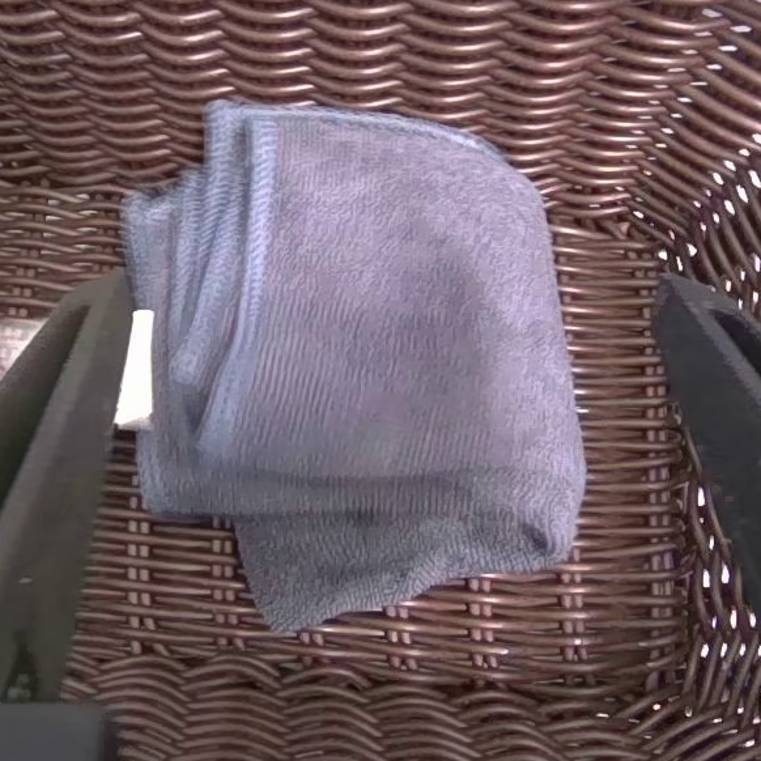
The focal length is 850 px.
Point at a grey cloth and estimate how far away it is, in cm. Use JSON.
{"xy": [369, 426], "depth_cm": 18.3}
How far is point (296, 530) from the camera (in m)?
0.191
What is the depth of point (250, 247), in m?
0.199
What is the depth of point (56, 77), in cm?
21.7
